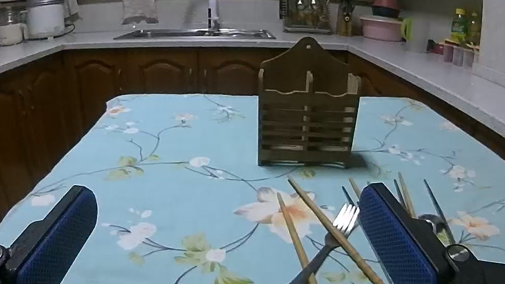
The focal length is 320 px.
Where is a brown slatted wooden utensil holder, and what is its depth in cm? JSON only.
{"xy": [305, 123], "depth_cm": 44.2}
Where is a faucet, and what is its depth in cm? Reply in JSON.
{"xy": [214, 23], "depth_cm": 184.4}
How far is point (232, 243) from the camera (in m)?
0.304
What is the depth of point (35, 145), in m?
1.250
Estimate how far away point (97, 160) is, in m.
0.463
